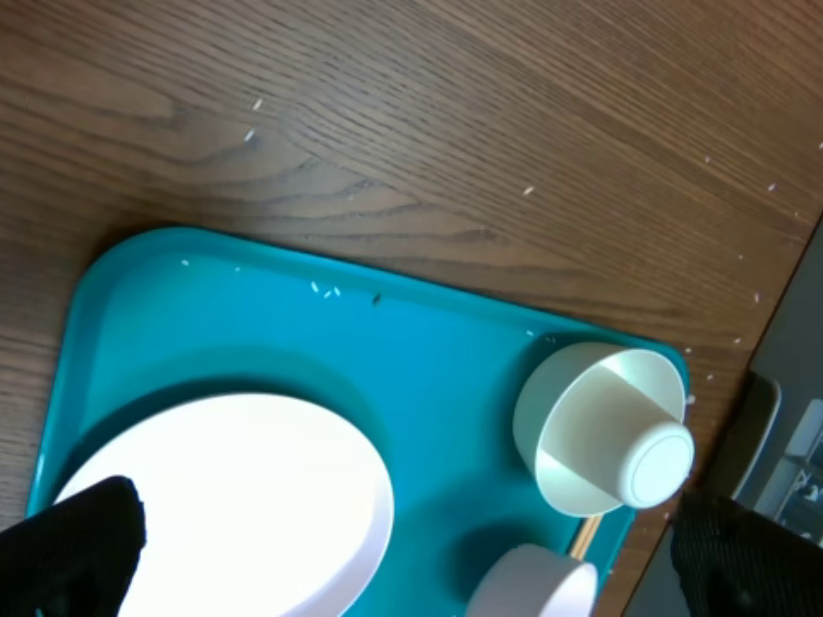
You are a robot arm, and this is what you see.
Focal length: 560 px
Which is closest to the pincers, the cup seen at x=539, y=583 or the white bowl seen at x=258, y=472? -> The white bowl.
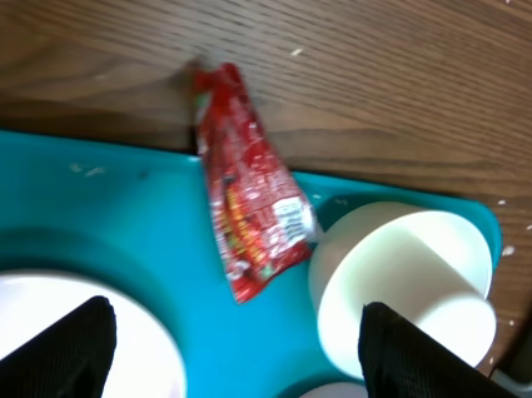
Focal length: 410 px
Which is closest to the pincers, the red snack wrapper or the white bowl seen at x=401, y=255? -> The red snack wrapper.
